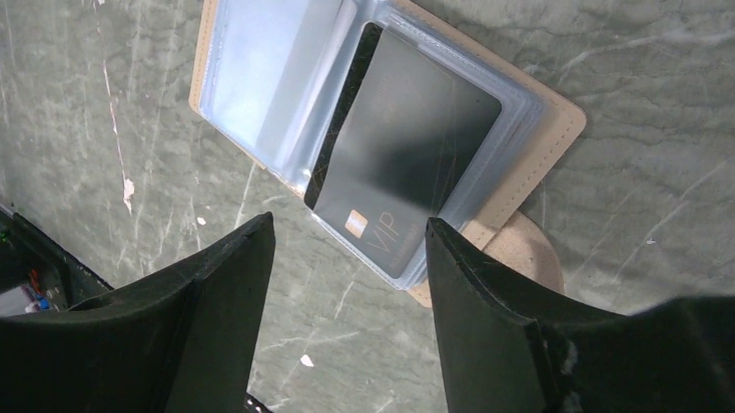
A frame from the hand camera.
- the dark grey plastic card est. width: 0.047 metres
